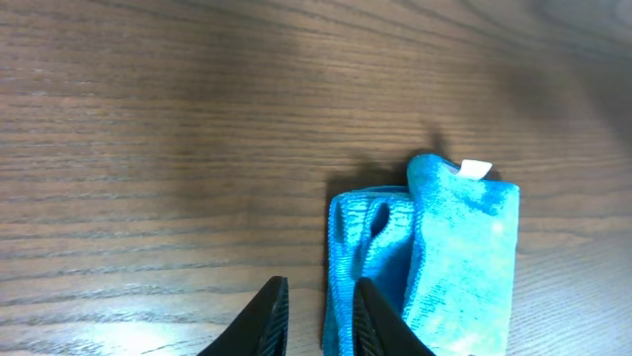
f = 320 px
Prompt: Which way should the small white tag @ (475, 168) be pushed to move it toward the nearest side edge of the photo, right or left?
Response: right

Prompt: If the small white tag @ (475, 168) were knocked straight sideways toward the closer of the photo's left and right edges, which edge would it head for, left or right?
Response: right

